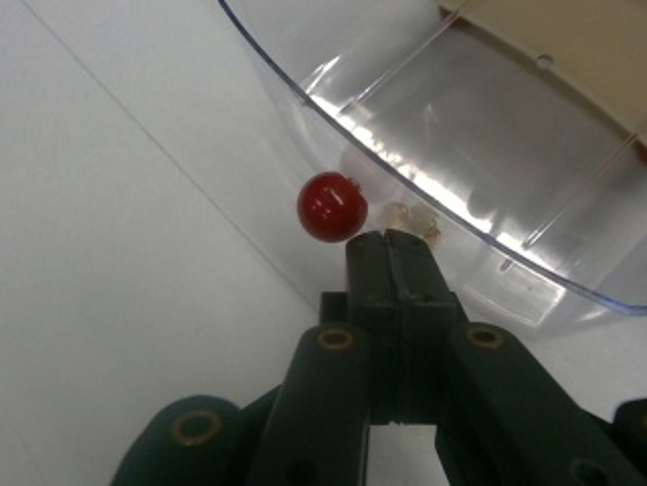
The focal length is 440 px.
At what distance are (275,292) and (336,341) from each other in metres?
0.073

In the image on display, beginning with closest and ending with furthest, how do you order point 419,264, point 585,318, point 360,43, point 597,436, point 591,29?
1. point 597,436
2. point 419,264
3. point 585,318
4. point 591,29
5. point 360,43

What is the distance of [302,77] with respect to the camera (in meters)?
0.179

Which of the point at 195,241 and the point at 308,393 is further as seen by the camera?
the point at 195,241

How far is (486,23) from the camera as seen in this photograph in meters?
0.158

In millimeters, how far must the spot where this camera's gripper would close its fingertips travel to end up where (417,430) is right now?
51

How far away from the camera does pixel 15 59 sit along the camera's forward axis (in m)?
0.200

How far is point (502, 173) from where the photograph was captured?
15.3cm

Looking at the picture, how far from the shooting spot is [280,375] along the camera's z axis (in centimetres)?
13.6

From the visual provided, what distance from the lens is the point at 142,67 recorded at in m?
0.190

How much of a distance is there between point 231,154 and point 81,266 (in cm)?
6.6

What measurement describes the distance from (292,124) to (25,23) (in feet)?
0.471

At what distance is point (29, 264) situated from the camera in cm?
16.0

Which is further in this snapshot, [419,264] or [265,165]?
[265,165]

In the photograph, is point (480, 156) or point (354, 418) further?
point (480, 156)

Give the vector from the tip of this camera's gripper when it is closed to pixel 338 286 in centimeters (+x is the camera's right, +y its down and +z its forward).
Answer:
(-0.9, 0.8, 3.2)

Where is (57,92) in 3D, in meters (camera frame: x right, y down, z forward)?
(-0.113, -0.064, 0.191)

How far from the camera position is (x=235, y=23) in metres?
0.195

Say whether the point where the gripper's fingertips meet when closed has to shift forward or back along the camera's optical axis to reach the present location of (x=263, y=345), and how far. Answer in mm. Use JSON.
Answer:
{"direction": "forward", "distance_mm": 28}

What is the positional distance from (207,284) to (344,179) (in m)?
0.062

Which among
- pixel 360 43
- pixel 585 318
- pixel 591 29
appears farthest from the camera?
pixel 360 43

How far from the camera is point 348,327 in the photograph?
0.250ft

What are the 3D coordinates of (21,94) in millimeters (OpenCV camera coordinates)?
(-129, -64, 192)

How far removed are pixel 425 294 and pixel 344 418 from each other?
0.033m

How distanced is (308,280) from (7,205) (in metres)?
0.121

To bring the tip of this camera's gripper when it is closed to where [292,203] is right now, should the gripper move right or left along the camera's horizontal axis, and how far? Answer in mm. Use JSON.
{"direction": "left", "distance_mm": 25}

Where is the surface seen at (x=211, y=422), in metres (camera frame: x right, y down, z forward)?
(-0.015, 0.023, 0.058)
